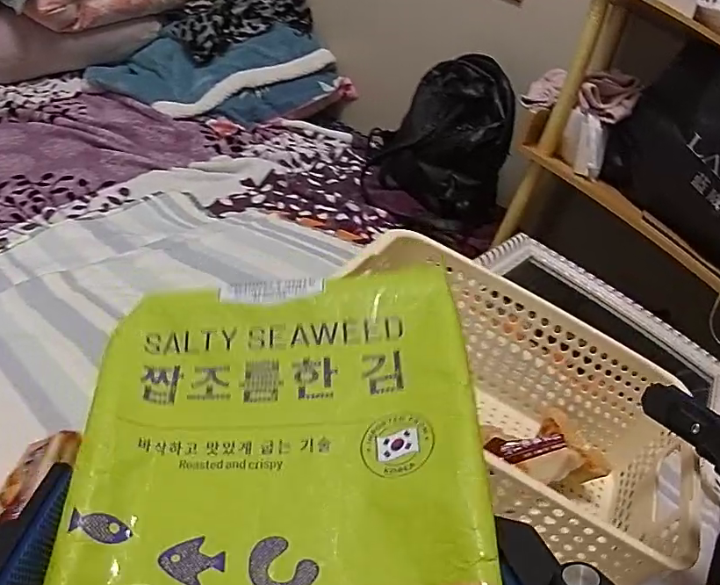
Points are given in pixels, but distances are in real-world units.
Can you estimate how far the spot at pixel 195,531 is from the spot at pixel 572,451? 0.36 m
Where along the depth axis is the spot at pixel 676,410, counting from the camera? 0.25 m
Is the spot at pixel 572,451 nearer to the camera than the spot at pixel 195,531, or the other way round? the spot at pixel 195,531
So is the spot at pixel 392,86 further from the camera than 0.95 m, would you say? yep
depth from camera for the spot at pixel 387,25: 1.18 m
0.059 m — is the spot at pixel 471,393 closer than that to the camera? nope
